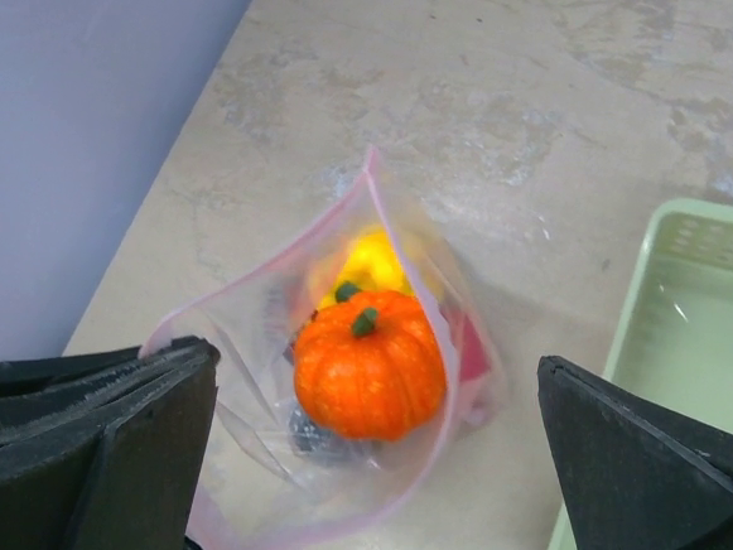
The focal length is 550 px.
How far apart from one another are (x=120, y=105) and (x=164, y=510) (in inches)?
22.50

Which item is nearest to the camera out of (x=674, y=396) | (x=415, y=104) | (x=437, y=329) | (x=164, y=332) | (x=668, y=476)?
(x=668, y=476)

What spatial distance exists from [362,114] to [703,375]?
375 millimetres

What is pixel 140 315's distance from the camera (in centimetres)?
57.8

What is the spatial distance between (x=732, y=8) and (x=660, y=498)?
514 mm

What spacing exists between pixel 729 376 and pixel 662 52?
273 mm

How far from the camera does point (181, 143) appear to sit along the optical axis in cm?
62.2

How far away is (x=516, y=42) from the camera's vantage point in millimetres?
506

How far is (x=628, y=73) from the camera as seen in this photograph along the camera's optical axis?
461mm

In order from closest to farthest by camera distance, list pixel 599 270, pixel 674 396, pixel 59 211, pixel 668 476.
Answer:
pixel 668 476 → pixel 674 396 → pixel 599 270 → pixel 59 211

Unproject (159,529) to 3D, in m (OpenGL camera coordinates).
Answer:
(-0.042, -0.051, -0.110)

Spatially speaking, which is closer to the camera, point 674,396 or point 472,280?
point 674,396

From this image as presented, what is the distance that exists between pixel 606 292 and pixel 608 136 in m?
0.134

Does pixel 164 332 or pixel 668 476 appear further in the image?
pixel 164 332

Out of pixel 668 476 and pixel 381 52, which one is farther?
pixel 381 52

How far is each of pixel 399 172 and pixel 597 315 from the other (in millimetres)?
218

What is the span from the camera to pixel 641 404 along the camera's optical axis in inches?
4.10

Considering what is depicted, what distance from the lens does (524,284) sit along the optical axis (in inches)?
17.57

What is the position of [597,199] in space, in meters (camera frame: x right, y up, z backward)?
(0.190, 0.062, -0.443)

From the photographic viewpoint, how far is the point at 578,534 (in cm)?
11.7

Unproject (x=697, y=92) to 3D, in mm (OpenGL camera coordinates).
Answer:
(270, 149, -436)

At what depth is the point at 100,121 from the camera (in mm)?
576

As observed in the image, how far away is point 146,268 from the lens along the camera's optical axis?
591 millimetres
